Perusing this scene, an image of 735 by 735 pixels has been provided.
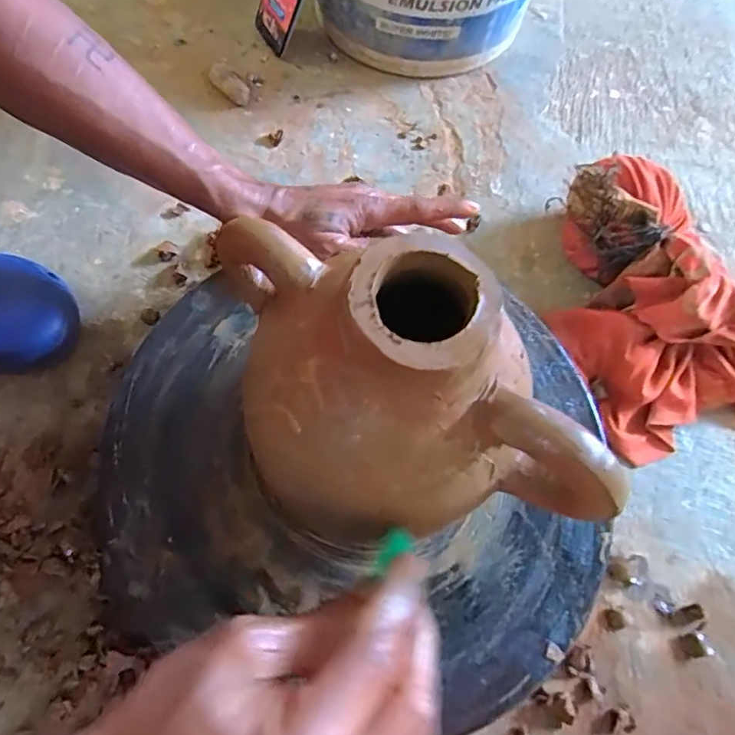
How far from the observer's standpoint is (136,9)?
0.627 metres

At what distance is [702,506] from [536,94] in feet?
1.539

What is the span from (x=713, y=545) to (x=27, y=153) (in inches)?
29.42

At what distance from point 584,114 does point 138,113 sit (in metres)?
0.517

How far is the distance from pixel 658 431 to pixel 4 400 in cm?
57.3

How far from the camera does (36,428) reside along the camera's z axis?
0.451m

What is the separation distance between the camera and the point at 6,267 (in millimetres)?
446

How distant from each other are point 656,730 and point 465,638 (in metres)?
0.187

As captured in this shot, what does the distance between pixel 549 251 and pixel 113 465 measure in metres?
0.448

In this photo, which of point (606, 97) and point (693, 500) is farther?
point (606, 97)

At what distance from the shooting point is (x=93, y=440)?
45.0cm

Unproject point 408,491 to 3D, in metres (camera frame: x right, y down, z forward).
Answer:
(0.016, 0.053, 0.244)

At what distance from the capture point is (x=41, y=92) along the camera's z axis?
1.050 ft

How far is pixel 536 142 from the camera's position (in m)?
0.623

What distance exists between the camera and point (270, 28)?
0.623 meters

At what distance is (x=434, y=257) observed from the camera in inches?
8.69

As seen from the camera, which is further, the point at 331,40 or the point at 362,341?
the point at 331,40

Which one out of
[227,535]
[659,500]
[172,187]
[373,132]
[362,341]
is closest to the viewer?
[362,341]

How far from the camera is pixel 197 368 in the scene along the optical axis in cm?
39.1

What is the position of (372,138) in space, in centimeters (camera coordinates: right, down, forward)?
(0.4, -26.2, 60.7)

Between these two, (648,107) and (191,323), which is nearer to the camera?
(191,323)

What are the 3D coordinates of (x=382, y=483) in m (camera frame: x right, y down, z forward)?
(0.005, 0.049, 0.243)

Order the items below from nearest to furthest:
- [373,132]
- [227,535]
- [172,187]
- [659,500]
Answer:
[227,535] → [172,187] → [659,500] → [373,132]
